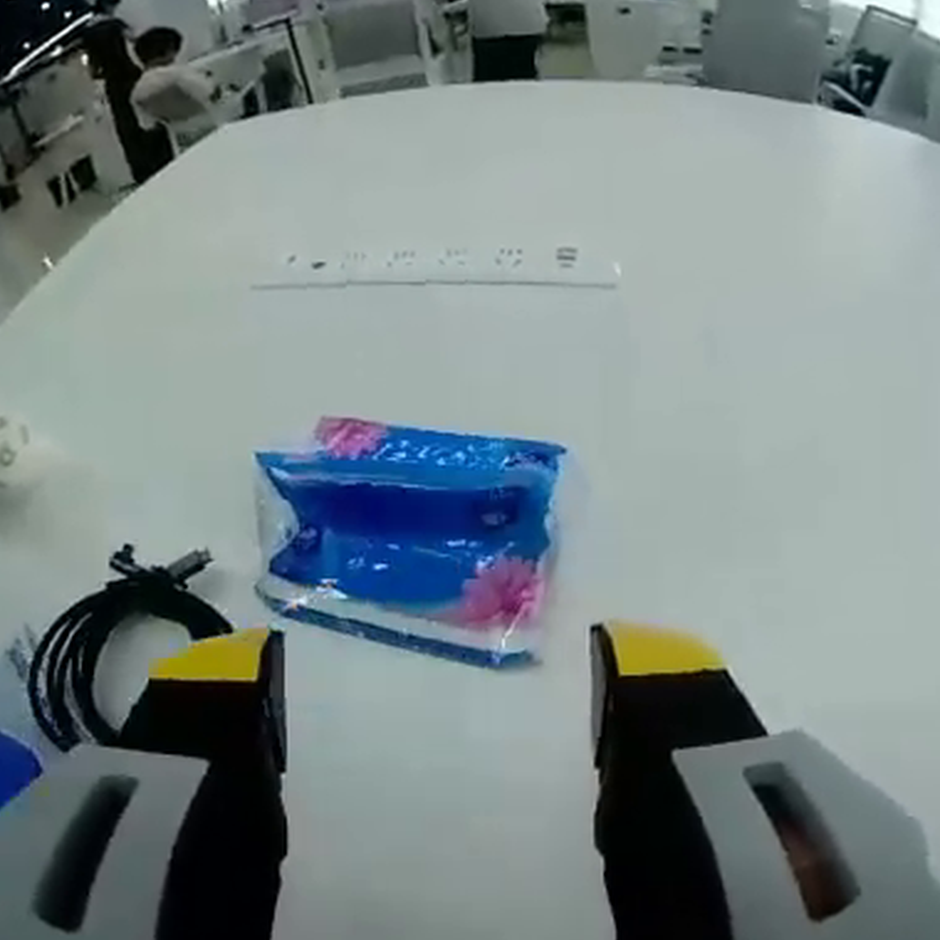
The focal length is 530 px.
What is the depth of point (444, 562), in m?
0.204
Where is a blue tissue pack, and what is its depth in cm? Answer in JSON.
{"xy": [414, 538], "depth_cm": 20.7}
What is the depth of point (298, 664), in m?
0.200
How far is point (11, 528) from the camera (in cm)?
27.9
